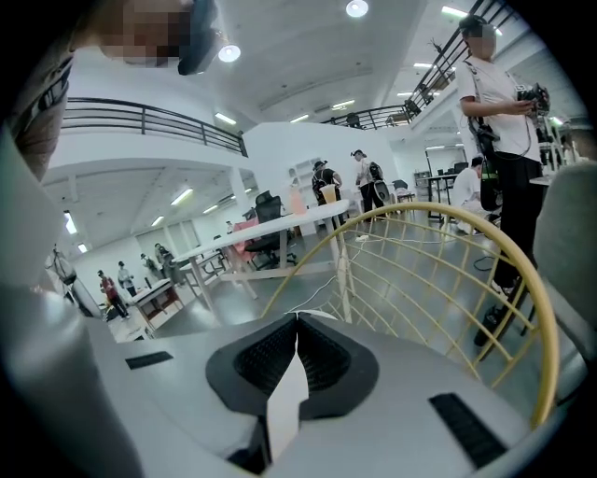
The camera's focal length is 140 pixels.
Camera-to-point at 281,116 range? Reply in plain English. Around 5.8 m.
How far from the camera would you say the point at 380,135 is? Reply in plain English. That's 3.0 m.
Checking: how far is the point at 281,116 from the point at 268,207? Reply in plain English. Around 7.0 m.
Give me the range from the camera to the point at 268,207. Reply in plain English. I'd estimate 2.1 m.
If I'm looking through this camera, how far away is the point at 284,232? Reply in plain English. Maybe 0.8 m.
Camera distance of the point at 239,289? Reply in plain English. Roughly 1.8 m from the viewpoint.
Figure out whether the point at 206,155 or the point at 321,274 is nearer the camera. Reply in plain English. Closer: the point at 321,274
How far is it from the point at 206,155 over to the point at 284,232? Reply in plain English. Somewhere around 3.1 m.
